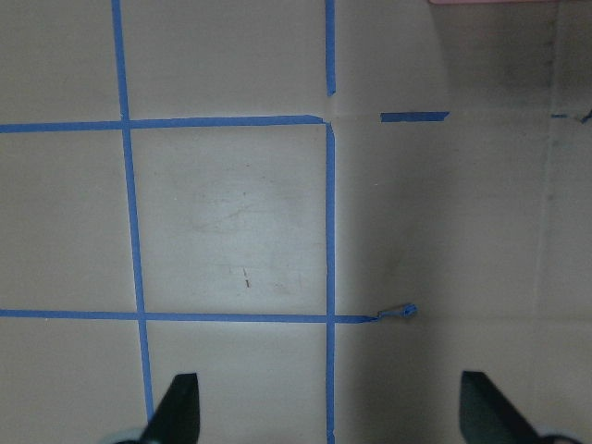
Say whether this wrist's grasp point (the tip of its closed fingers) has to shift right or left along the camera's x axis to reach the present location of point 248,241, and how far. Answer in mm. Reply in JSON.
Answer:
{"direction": "left", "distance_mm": 73}

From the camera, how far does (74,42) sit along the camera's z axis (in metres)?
0.490

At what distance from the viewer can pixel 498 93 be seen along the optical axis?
0.461 m

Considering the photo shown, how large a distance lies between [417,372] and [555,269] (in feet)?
0.656

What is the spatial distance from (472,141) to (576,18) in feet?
0.521

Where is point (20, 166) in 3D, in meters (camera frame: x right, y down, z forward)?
(-0.339, -0.069, 0.522)

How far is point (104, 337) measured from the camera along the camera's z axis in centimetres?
55.5

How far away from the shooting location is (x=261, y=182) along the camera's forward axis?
501 mm

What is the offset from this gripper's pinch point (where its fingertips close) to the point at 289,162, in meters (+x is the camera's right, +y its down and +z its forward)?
(-0.023, -0.128, 0.334)

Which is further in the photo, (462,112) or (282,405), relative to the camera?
(282,405)

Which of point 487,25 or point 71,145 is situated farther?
point 71,145

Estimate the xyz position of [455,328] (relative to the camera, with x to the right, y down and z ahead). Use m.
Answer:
(0.188, 0.125, 0.512)

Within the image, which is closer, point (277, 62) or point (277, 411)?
point (277, 62)

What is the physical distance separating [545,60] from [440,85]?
109 mm

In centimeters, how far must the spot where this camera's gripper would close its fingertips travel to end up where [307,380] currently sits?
40.5

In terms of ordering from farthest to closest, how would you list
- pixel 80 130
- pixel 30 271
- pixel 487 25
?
pixel 30 271, pixel 80 130, pixel 487 25

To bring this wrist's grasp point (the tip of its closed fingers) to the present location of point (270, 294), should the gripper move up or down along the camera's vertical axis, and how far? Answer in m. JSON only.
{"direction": "down", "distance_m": 0.029}

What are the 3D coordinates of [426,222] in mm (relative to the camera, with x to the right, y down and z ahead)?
(147, -2, 492)

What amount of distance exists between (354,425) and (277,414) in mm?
99

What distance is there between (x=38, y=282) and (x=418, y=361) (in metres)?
0.489

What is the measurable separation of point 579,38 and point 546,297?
28.3cm

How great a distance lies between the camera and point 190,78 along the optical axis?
486 mm

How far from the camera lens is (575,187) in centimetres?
47.2

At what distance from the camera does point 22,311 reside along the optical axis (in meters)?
0.558

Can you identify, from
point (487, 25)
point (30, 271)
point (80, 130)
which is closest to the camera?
point (487, 25)

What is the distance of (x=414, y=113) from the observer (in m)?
0.472

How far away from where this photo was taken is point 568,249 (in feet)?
1.588
